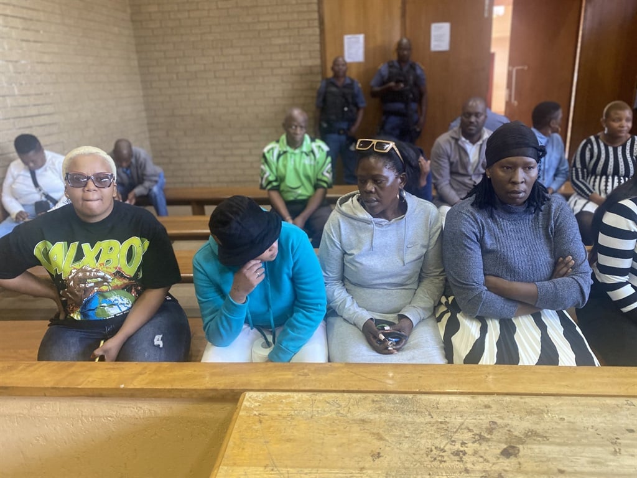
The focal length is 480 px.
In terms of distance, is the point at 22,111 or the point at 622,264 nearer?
the point at 622,264

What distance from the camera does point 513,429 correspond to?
1.04 meters

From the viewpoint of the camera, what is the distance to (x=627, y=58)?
5.74m

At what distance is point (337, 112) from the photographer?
19.2ft

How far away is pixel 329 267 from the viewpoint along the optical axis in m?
2.04

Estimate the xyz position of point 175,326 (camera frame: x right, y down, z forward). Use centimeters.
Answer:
(-61, 37, 202)

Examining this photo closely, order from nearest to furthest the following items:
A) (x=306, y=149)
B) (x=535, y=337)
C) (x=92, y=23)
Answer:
1. (x=535, y=337)
2. (x=306, y=149)
3. (x=92, y=23)

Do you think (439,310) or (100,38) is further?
(100,38)

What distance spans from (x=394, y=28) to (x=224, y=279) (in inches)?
206

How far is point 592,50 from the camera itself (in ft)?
19.1

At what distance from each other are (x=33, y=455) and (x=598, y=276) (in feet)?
6.86

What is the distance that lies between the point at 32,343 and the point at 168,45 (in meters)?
5.20

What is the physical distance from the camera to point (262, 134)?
653cm

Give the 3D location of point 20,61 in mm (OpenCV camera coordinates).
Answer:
(-2699, -1610, 4324)

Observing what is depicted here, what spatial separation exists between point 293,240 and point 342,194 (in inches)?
98.8

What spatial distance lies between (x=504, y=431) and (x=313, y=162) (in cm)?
288

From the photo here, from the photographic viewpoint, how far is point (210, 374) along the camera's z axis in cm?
130

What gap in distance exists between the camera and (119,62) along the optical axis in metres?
6.03

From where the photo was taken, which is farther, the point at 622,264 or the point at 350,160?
the point at 350,160

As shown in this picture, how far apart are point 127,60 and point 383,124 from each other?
344 cm

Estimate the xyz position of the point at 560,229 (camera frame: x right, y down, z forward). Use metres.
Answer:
(0.90, -0.03, 1.78)

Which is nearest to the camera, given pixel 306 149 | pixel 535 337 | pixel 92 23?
pixel 535 337

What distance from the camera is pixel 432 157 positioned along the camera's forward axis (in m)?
3.61
